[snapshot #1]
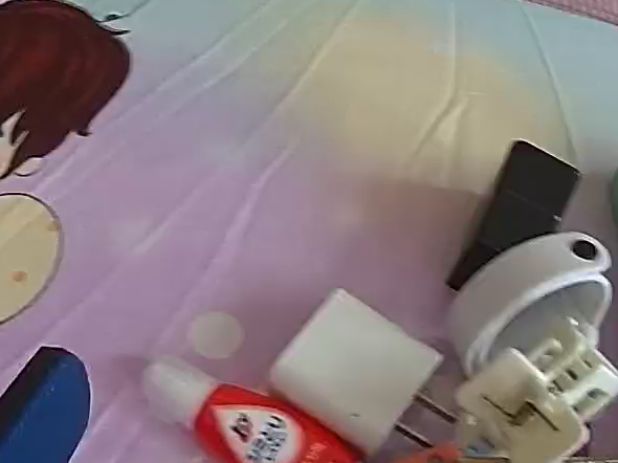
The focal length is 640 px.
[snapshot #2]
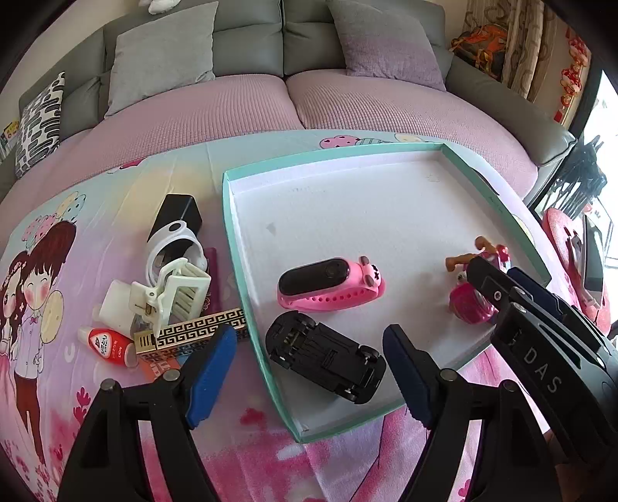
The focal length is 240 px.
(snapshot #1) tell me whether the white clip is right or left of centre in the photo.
right
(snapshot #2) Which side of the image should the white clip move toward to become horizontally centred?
right
